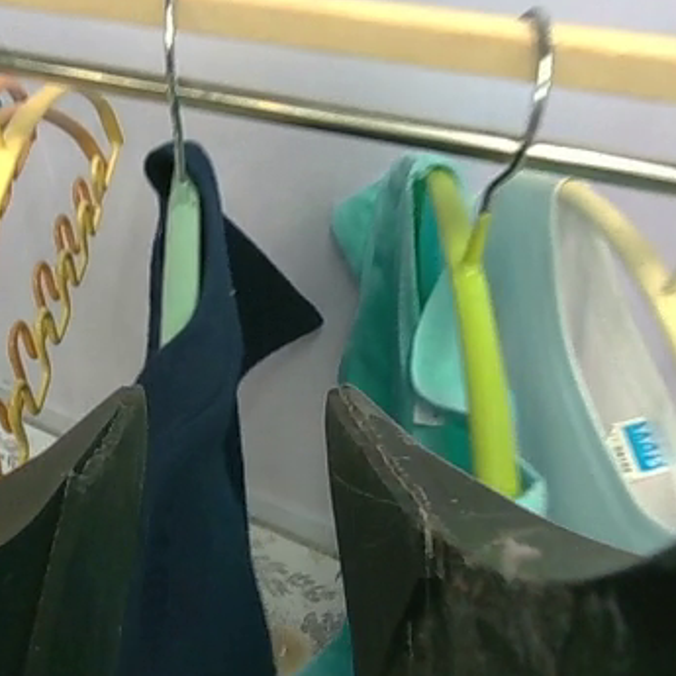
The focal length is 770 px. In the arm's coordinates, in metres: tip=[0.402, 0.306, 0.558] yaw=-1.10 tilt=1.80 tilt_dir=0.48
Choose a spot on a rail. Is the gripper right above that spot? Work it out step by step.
Rail: at (390, 124)
Going straight down, the gripper lands at: (230, 652)
Offset right in the image: about 0.047 m
Offset up in the image: about 0.117 m
Image right, in the arm's axes = (cos(yaw), sin(yaw)) = (cos(-1.10), sin(-1.10)) = (0.454, -0.891)
Image up, in the arm's axes = (-sin(yaw), cos(yaw)) = (0.891, 0.454)
Move = offset right * image right + offset up * image up = 0.047 * (0.454, -0.891) + 0.117 * (0.891, 0.454) = (0.126, 0.011) m
Goal = tip + move = (0.402, 0.306) + (0.126, 0.011) = (0.528, 0.317) m
Distance to move = sqrt(0.126^2 + 0.011^2) = 0.126 m
Lined up (within 0.02 m)? 0.126 >= 0.02, so no
